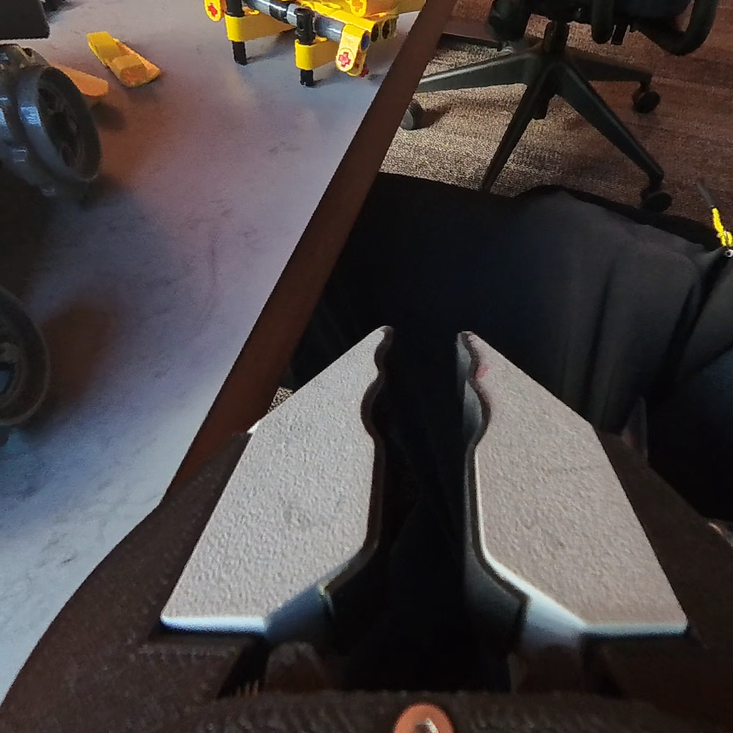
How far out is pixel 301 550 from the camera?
0.241 feet

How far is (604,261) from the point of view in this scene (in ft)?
0.795

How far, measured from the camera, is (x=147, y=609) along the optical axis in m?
0.068

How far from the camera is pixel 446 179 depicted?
3.901 ft

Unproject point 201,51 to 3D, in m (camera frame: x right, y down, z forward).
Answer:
(-0.064, -0.127, 0.221)

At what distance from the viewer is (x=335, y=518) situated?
3.07 inches

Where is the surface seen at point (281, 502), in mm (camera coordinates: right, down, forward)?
(-12, 22, 82)

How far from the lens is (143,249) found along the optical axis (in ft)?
0.535

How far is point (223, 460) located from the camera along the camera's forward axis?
0.091 m

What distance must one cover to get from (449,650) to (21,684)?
5.01 inches

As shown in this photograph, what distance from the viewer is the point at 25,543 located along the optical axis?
11.7 centimetres

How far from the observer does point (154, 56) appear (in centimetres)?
22.1

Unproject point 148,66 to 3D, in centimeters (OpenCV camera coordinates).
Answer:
(-8.0, -11.4, 21.1)
